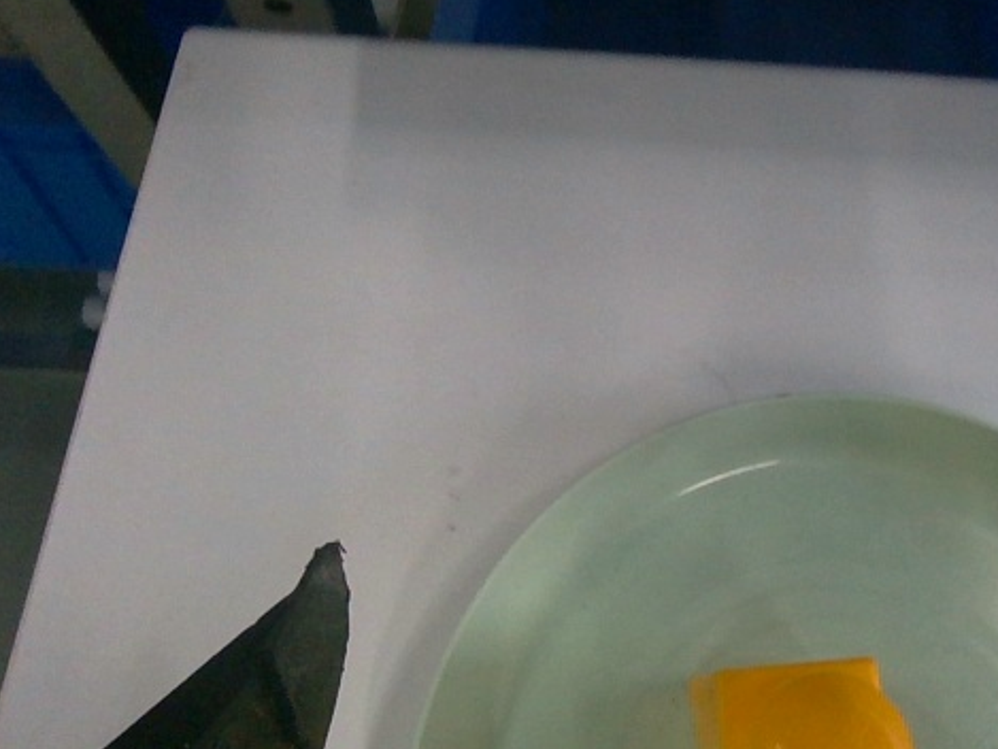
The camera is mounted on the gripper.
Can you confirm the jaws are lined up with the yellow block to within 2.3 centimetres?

no

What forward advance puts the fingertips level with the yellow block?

approx. 1.3 centimetres

